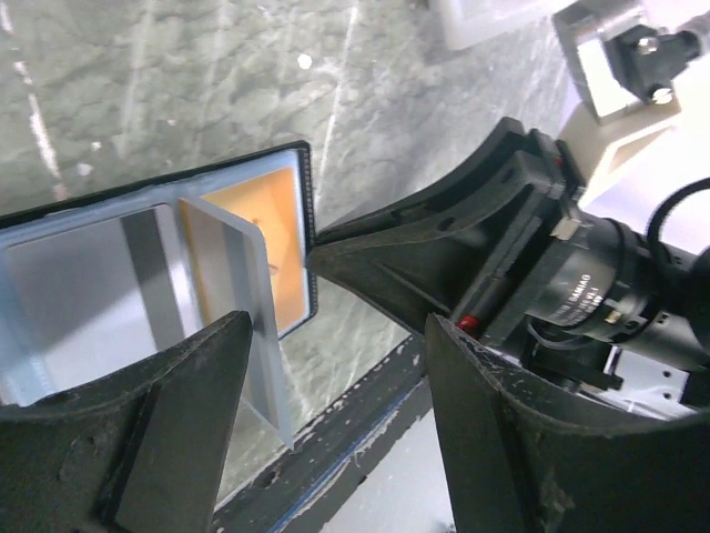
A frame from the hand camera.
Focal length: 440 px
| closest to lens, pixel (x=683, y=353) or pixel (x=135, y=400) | pixel (x=135, y=400) |
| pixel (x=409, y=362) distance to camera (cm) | 40.0 |
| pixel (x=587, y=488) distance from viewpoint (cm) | 5.4 |
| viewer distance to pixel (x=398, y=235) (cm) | 20.7 |
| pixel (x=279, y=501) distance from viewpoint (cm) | 29.3 |
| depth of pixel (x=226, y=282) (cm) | 16.2 |
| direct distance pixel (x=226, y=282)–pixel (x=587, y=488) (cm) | 13.5 |
